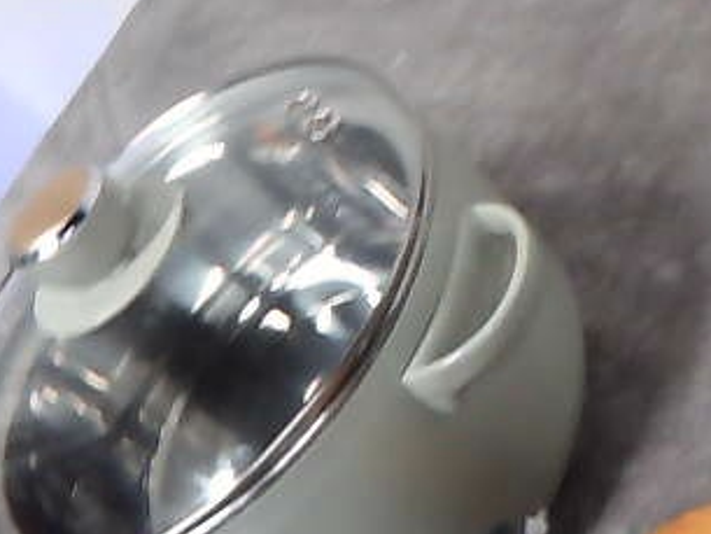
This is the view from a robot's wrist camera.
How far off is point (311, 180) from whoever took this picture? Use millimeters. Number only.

464

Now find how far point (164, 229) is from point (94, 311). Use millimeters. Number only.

37

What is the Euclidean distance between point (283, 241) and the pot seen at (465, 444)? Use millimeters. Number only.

157

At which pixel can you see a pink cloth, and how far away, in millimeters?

Not in view.

